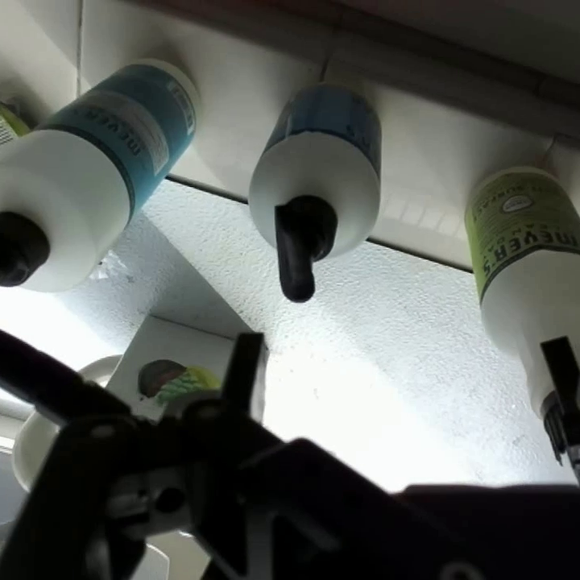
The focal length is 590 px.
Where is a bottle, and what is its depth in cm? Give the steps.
Position in the image: (48, 200)
Opposite edges: (32, 131), (117, 236)
Apparent size = √((117 − 32)² + (236 − 131)²) = 135 px
Real size ≈ 5.8 cm
Depth = focal length × real size / apparent size = 590 × 5.8 / 135 = 25.3 cm
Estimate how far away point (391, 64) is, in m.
0.40
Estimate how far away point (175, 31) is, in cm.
36.5
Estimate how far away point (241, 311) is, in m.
0.48
